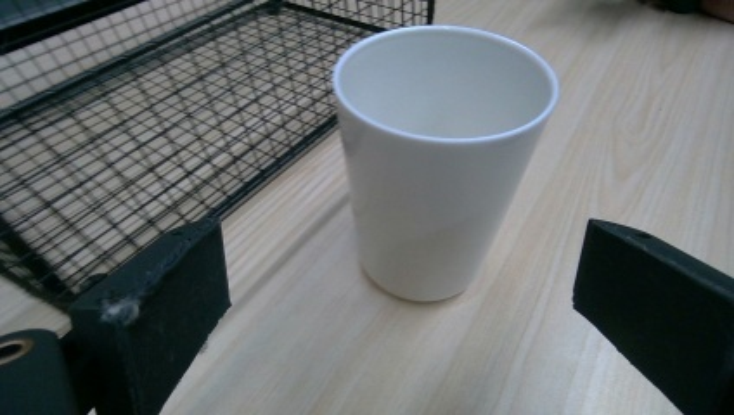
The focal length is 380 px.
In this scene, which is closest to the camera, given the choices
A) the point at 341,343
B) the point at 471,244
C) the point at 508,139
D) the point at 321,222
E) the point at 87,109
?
the point at 508,139

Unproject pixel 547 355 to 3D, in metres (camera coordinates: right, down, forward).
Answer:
(0.078, 0.064, 0.161)

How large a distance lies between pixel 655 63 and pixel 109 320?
0.412 meters

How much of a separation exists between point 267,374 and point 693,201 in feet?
0.817

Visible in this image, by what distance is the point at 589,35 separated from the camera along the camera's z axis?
1.168 feet

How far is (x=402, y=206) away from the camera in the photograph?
0.409ft

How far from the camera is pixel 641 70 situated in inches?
12.25

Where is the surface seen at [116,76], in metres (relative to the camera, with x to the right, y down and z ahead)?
(-0.224, -0.117, 0.334)

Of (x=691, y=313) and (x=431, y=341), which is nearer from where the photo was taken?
(x=691, y=313)

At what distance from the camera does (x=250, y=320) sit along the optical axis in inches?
6.97

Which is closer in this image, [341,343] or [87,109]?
[341,343]

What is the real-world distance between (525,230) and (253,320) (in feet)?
0.489

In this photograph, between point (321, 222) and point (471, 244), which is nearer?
point (471, 244)

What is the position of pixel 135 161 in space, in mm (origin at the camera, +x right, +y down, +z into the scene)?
(-157, -31, 253)

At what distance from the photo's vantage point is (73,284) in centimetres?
18.9

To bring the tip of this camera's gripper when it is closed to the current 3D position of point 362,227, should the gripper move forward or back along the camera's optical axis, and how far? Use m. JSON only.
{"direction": "forward", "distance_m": 0.041}

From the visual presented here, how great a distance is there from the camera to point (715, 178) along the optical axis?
0.227 meters

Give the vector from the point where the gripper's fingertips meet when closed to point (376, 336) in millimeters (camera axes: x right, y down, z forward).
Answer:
(-5, 51, 56)

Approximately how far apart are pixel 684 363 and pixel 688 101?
11.87 inches

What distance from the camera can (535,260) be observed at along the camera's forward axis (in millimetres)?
193

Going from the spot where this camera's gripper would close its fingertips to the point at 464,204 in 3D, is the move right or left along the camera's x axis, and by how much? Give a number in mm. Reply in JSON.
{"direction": "right", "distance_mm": 21}

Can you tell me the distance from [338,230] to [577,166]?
0.157 metres

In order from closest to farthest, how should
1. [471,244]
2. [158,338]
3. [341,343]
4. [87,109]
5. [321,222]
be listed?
[158,338] → [471,244] → [341,343] → [321,222] → [87,109]

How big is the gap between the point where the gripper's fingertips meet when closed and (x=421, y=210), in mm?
14

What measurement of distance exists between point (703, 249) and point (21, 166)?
420 millimetres

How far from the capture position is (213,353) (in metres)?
0.167

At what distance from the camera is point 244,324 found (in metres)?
0.176
